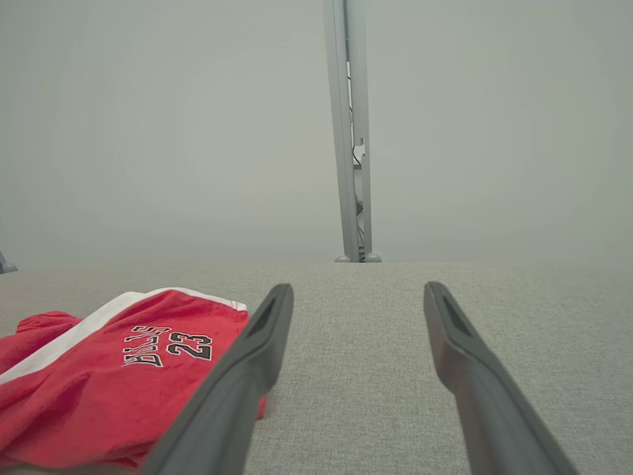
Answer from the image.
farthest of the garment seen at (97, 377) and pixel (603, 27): pixel (603, 27)
